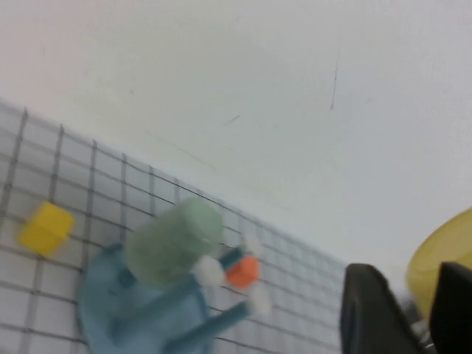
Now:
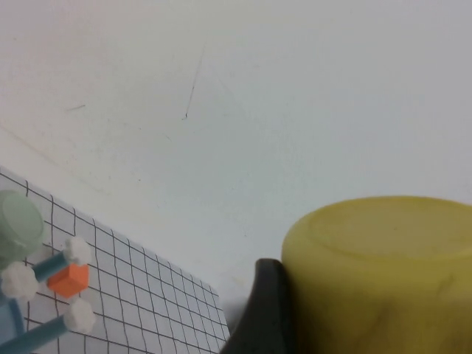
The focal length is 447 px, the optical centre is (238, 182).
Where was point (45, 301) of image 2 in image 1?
[223, 291]
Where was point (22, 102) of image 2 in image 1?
[192, 122]
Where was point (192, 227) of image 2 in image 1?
[346, 221]
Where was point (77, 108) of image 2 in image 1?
[235, 121]
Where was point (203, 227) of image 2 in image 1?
[357, 221]
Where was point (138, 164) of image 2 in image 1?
[290, 164]
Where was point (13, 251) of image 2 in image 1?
[202, 247]
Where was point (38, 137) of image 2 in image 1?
[206, 149]
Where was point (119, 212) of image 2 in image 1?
[276, 210]
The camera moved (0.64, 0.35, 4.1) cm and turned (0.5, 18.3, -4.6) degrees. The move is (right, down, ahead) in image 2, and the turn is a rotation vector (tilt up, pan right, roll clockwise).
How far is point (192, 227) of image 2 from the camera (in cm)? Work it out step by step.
In image 1: (346, 221)
Lens distortion: small
Without the rotation = (346, 221) rotated by (-0.5, -18.3, 4.6) degrees = (198, 227)
Shift in x = 198 - 192 = 6 px, too small to triangulate
Depth ≈ 91.9 cm
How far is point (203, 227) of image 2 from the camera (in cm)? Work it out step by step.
In image 1: (357, 221)
Lens distortion: small
Without the rotation = (357, 221) rotated by (-0.5, -18.3, 4.6) degrees = (208, 227)
Shift in x = 208 - 203 = 5 px, too small to triangulate
Depth ≈ 92.7 cm
